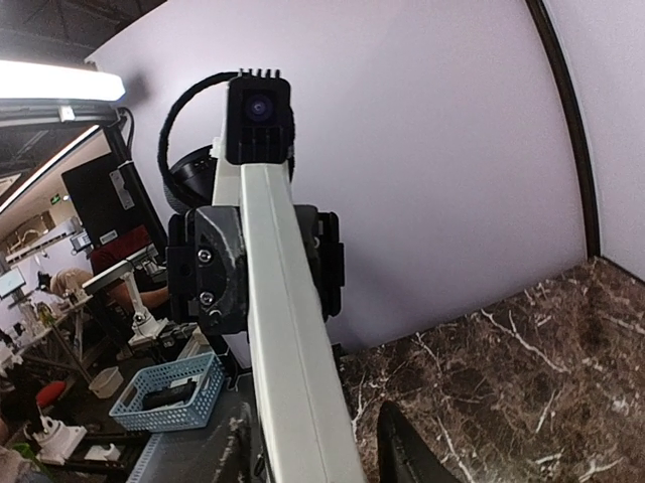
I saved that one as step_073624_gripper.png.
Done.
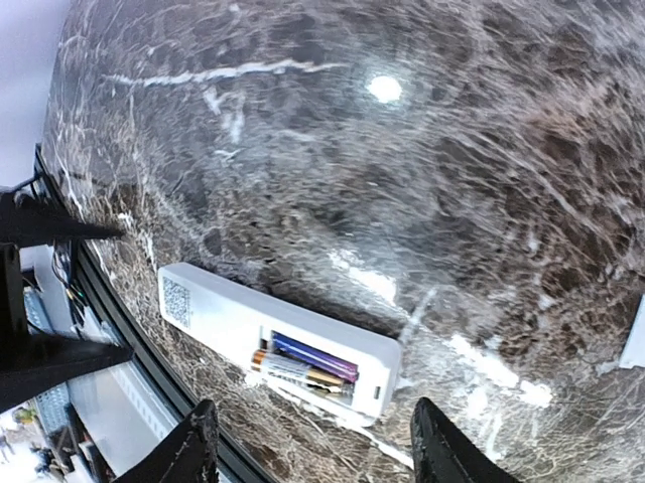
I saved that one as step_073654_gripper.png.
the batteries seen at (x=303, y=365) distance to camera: 14.1 cm
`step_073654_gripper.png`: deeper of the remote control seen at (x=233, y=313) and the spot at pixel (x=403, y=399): the remote control seen at (x=233, y=313)
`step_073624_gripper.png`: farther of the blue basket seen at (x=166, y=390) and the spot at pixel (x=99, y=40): the spot at pixel (x=99, y=40)
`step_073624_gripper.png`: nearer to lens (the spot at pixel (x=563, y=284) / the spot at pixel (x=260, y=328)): the spot at pixel (x=260, y=328)
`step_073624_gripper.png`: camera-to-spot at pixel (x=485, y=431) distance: 43.6 cm
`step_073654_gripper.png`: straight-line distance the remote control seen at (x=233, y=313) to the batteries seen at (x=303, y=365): 4.4 cm
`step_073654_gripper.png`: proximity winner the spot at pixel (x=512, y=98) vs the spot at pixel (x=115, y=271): the spot at pixel (x=512, y=98)
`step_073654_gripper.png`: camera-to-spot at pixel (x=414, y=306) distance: 13.0 cm
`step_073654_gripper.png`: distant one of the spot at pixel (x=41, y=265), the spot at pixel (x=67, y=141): the spot at pixel (x=41, y=265)
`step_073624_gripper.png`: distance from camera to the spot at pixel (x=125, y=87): 66.3 cm
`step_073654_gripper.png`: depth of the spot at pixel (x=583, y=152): 8.7 cm
